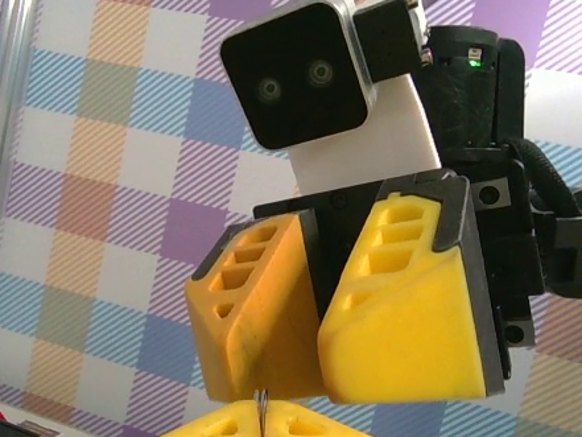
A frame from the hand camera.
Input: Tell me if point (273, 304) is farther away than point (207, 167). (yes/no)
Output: no
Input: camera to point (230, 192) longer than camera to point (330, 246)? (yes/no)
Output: yes
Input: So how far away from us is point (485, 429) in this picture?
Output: around 68.7cm
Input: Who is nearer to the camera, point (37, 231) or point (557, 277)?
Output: point (557, 277)
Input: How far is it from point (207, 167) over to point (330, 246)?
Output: around 58.8cm
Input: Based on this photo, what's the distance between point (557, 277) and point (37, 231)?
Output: around 74.4cm
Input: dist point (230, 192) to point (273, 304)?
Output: around 61.5cm
